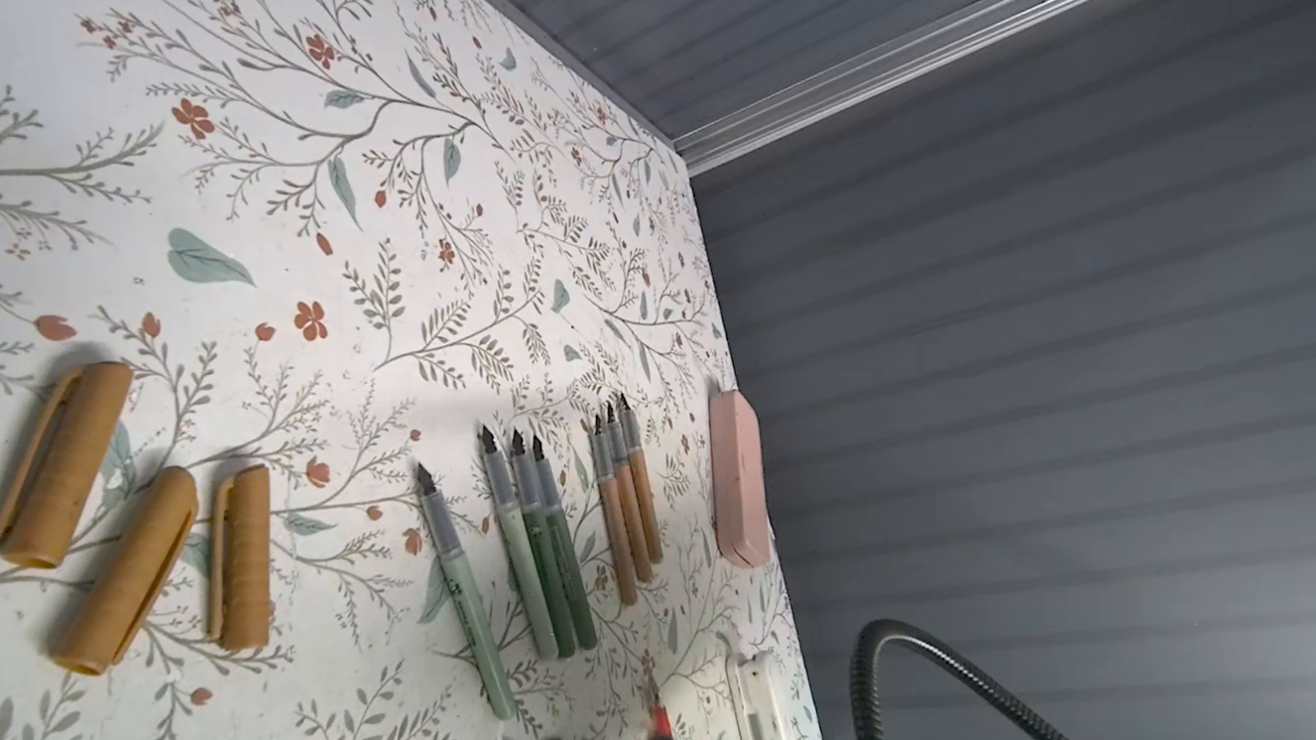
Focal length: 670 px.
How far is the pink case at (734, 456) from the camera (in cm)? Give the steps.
Physical size: about 16.5 cm
Edges: (728, 391), (746, 567)
Apparent size = sqrt((746 - 728)^2 + (567 - 391)^2) = 177 px
Depth = focal length * physical size / apparent size = 670 * 16.5 / 177 = 62.5 cm
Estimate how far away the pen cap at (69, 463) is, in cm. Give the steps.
Physical size: about 2.0 cm
Edges: (27, 445), (96, 475)
Apparent size = sqrt((96 - 27)^2 + (475 - 445)^2) = 75 px
Depth = focal length * physical size / apparent size = 670 * 2.0 / 75 = 17.9 cm
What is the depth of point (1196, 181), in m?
0.65
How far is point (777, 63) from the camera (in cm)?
74.5
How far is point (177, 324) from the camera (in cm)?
22.9
